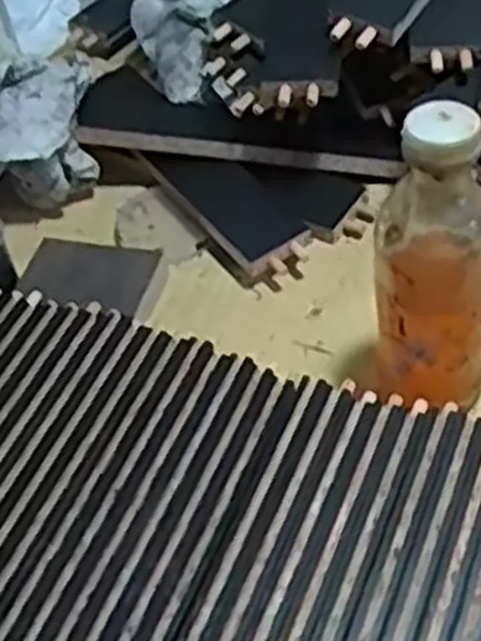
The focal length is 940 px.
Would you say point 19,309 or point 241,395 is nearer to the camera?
point 241,395

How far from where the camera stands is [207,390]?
1.887 feet

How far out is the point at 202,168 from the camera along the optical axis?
786 mm

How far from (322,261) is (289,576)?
11.71 inches

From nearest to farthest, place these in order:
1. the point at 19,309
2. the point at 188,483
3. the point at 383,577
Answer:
the point at 383,577
the point at 188,483
the point at 19,309

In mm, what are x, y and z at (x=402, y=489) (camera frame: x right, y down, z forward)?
(89, 93, 512)

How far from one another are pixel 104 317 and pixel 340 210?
218mm

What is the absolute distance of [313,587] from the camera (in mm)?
477

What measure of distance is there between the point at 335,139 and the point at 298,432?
313 millimetres

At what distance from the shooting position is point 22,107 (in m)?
0.752

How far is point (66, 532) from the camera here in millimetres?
515

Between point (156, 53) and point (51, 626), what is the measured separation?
52.6cm

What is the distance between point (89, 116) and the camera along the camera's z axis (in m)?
0.763

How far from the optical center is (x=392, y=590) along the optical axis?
18.60 inches

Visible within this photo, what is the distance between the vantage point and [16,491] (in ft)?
1.764

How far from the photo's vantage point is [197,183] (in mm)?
787

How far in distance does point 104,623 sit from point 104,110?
0.447 metres

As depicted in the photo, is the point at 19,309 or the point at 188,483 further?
the point at 19,309

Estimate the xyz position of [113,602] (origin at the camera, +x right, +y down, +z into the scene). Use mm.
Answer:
(-66, 146, 489)

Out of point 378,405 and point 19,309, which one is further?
point 19,309

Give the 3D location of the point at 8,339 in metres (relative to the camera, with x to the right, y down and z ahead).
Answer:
(-0.153, 0.013, 0.623)

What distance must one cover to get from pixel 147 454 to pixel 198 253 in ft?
0.770

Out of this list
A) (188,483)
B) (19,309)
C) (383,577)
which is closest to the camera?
(383,577)
